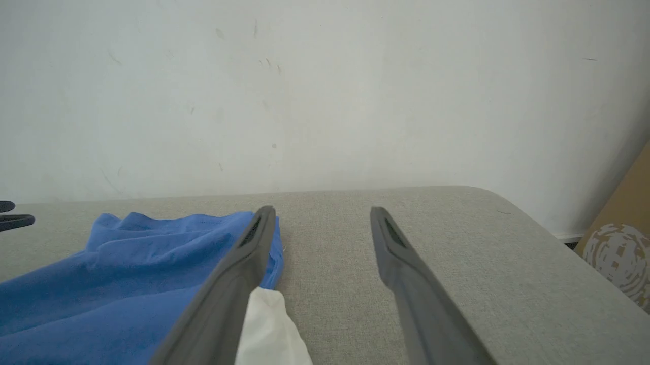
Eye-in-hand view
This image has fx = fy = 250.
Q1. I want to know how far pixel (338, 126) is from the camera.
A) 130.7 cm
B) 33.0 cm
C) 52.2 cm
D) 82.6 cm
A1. C)

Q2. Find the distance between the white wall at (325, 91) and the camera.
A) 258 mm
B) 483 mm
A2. B)

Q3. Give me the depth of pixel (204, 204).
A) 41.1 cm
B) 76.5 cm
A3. A)

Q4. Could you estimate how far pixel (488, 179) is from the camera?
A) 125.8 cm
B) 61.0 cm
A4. B)

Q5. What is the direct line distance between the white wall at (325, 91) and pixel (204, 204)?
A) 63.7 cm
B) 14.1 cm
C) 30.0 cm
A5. C)

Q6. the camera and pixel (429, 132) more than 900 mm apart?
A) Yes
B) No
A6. B)

